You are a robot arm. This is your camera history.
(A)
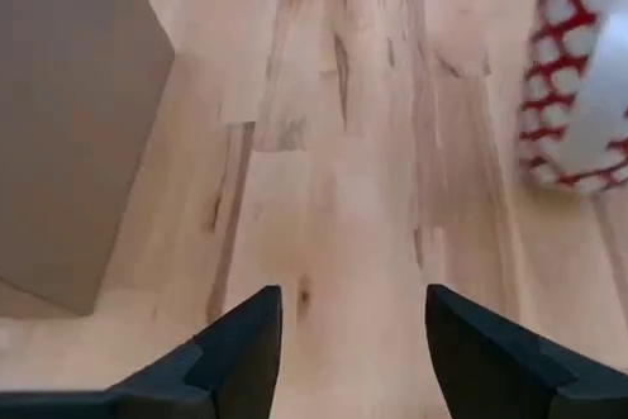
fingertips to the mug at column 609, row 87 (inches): 6
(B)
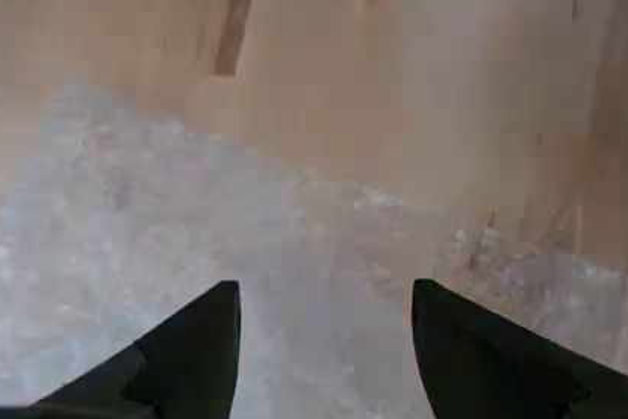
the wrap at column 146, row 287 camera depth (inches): 8
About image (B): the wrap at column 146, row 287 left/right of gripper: left
